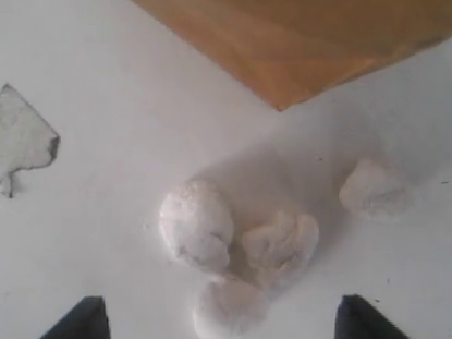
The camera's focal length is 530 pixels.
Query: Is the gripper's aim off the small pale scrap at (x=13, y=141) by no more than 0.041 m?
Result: no
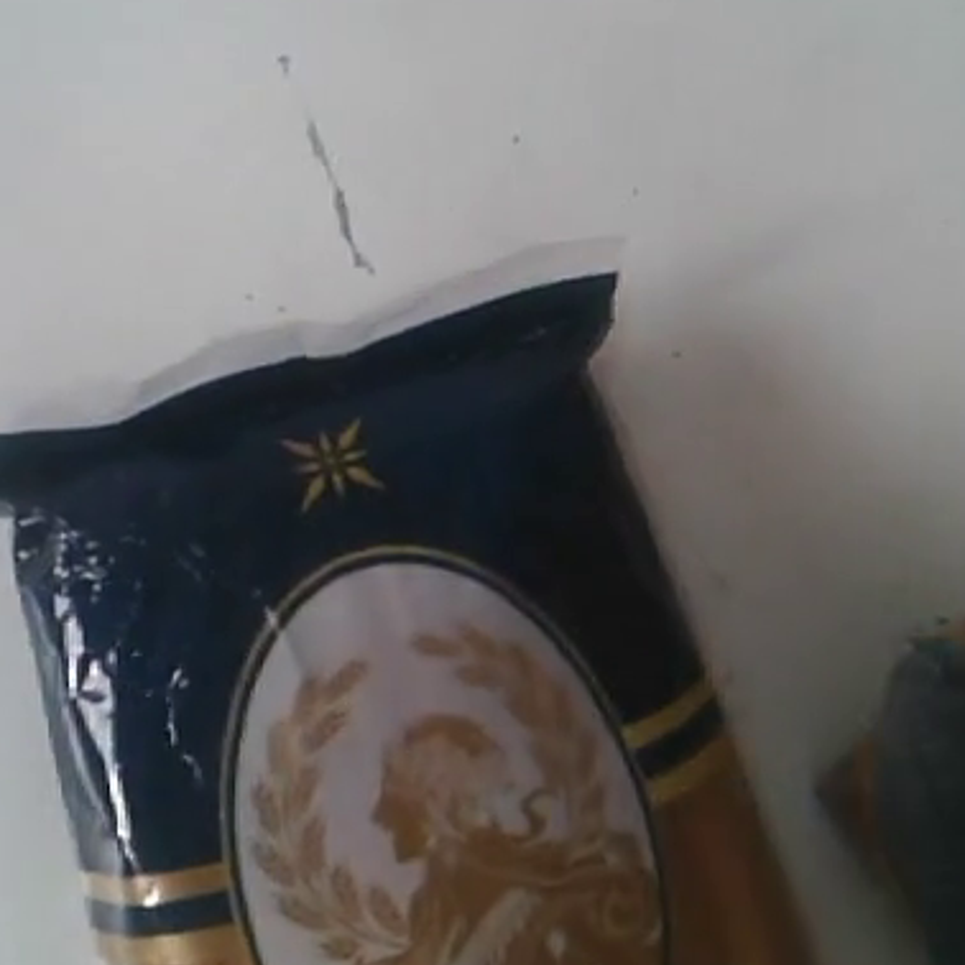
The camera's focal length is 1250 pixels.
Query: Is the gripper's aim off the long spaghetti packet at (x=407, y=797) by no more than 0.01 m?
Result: no
